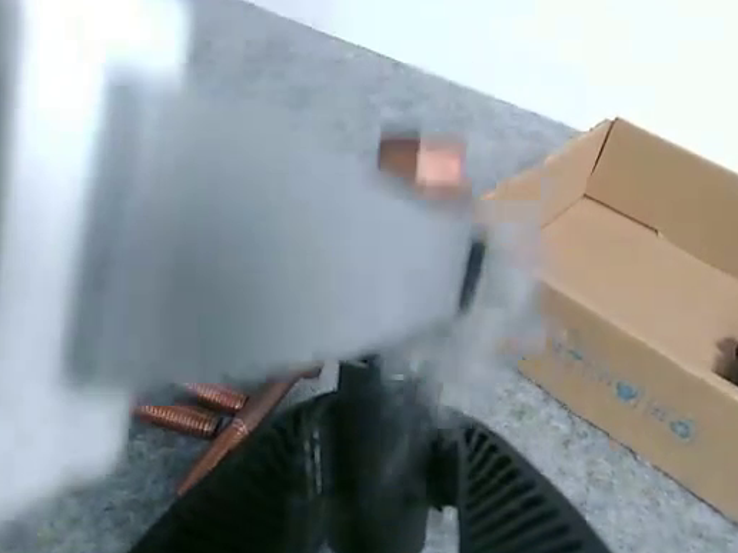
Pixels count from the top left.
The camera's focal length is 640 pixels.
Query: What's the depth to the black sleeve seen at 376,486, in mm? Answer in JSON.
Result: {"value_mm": 112}
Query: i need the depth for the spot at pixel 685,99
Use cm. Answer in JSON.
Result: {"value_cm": 39.5}
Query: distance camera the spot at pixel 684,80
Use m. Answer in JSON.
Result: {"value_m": 0.390}
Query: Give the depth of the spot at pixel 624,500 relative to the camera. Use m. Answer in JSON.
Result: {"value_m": 0.222}
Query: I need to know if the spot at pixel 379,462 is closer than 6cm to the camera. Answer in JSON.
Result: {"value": false}
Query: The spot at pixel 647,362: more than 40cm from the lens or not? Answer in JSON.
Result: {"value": false}
